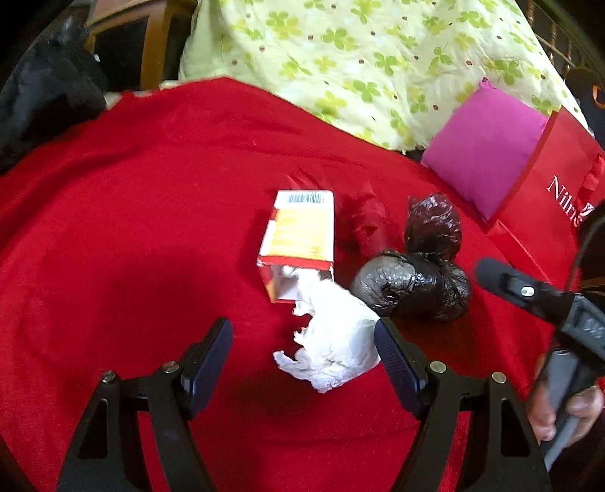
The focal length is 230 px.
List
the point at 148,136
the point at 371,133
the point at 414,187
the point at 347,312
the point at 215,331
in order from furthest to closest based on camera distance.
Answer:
the point at 371,133 > the point at 414,187 > the point at 148,136 > the point at 347,312 > the point at 215,331

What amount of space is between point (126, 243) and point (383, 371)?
242 mm

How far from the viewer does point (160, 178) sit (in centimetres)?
24.3

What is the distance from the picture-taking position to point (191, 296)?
156 millimetres

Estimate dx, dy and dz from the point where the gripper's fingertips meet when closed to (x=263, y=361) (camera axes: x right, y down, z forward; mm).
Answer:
(-25, 31, 7)

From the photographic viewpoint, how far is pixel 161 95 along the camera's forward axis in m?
0.301

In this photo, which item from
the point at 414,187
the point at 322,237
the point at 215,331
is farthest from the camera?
the point at 414,187

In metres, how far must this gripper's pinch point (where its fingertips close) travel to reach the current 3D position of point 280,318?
0.035

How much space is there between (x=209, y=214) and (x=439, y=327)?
0.811 ft

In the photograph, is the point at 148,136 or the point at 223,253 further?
the point at 148,136

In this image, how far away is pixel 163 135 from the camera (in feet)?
1.030

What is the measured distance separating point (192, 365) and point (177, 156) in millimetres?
327

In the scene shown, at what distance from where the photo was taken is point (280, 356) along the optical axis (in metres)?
0.135

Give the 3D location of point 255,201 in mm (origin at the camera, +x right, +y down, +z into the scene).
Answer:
(-51, -65, 248)

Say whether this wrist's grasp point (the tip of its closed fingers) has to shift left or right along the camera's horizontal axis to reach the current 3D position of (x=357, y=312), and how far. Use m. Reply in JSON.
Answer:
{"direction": "right", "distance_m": 0.030}

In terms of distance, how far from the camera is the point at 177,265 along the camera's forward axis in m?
0.169

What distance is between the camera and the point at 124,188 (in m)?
0.218

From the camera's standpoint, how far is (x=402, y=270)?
14.3cm

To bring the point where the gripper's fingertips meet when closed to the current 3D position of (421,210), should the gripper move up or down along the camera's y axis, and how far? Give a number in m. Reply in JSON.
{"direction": "up", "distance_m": 0.069}

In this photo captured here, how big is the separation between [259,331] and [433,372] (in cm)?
11.5

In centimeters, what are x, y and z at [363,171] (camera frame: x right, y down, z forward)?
(10.4, -15.0, 36.4)

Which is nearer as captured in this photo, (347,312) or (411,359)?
(411,359)

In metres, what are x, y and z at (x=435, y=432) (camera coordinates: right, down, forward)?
(0.036, 0.046, 0.041)

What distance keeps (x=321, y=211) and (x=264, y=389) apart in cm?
13.4

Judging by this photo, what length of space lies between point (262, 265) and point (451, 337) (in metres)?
0.179

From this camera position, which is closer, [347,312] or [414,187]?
[347,312]

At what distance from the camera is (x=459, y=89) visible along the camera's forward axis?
1.485 ft
